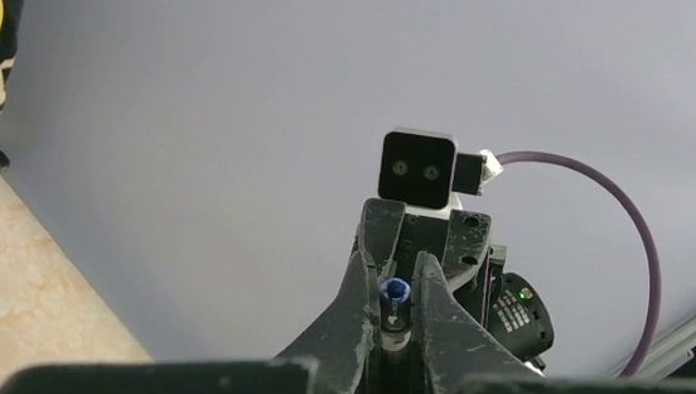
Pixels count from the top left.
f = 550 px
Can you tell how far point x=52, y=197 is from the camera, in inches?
31.1 inches.
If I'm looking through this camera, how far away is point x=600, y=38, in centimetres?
72.9 centimetres.
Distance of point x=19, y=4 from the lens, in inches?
24.3 inches.
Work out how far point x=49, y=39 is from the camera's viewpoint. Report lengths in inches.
30.0 inches.
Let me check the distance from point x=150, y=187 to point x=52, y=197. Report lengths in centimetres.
13.6 centimetres.
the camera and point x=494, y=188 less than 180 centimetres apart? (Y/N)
Y.
